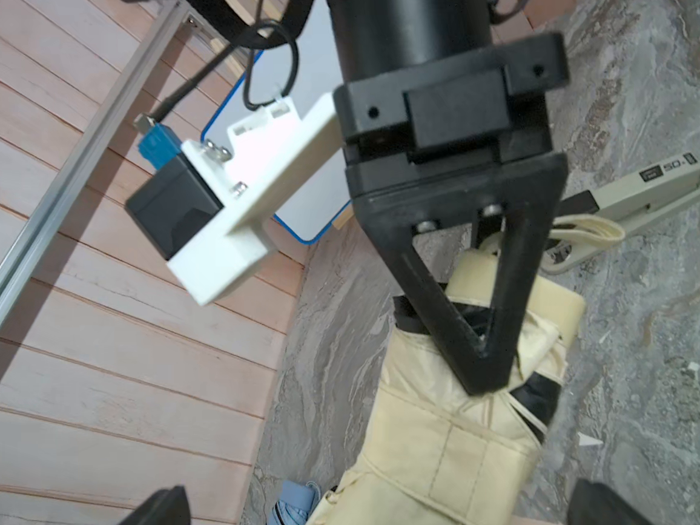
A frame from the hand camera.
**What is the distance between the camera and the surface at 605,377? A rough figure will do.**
Roughly 32 cm

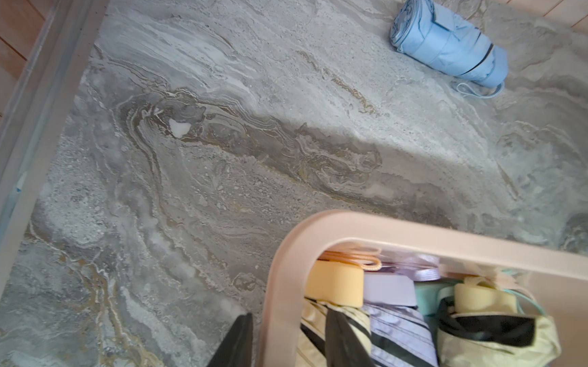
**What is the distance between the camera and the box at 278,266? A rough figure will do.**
Roughly 9 cm

